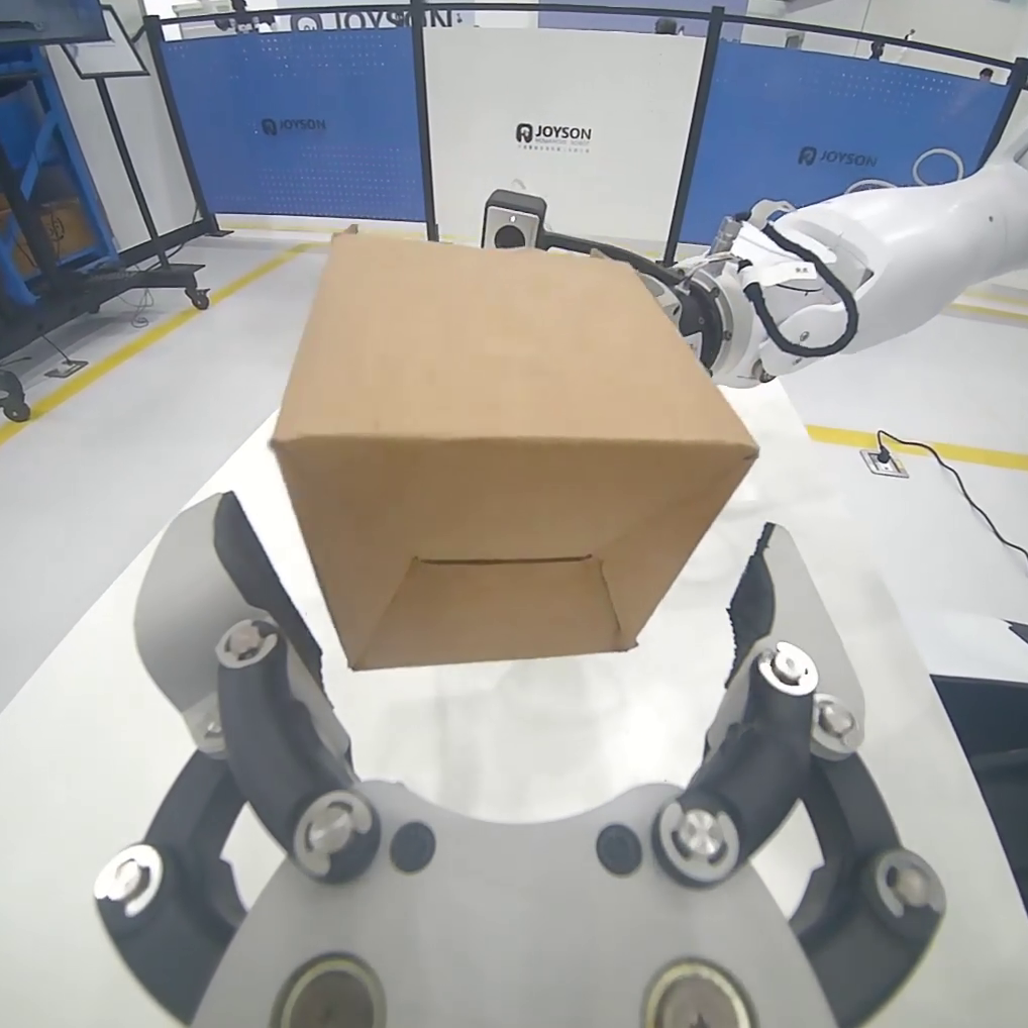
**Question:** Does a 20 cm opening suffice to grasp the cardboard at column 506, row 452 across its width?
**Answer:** Yes.

